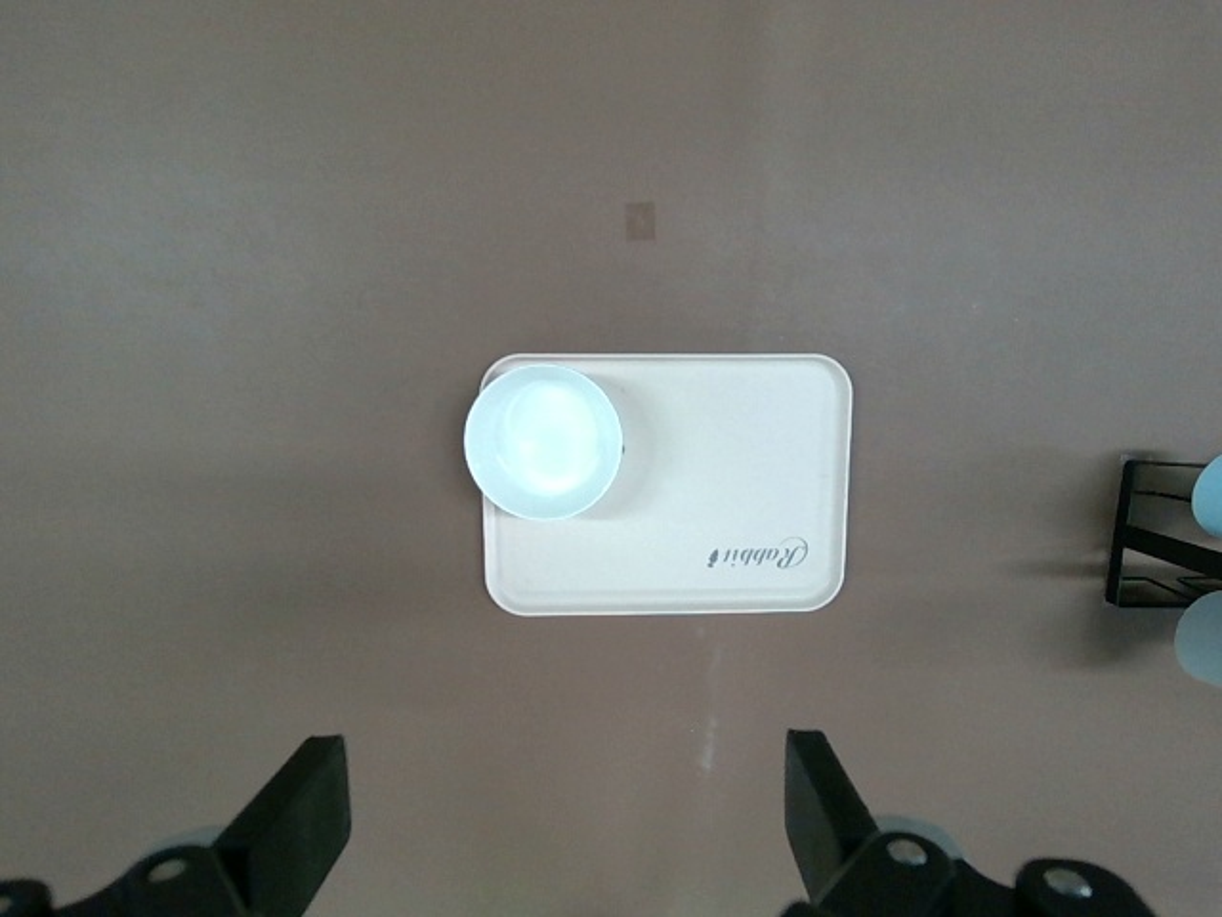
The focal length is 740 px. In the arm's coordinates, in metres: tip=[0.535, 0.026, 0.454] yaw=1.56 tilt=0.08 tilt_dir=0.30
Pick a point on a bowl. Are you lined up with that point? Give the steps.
Bowl: pixel (545, 434)
Spot straight below the gripper: (590, 454)
Offset right in the picture ≈ -0.036 m
Offset up in the picture ≈ 0.017 m
Picture right, in the arm's axes = (cos(yaw), sin(yaw)) = (cos(1.56), sin(1.56)) = (0.011, 1.000)
Picture up, in the arm's axes = (-sin(yaw), cos(yaw)) = (-1.000, 0.011)
Move = offset right × picture right + offset up × picture up = -0.036 × (0.011, 1.000) + 0.017 × (-1.000, 0.011) = (-0.017, -0.036) m
Target = tip + move = (0.535, 0.026) + (-0.017, -0.036) = (0.518, -0.010) m
Distance to move = √((-0.017)² + (-0.036)²) = 0.040 m
Lined up (within 0.02 m)? 0.040 ≥ 0.02, so no
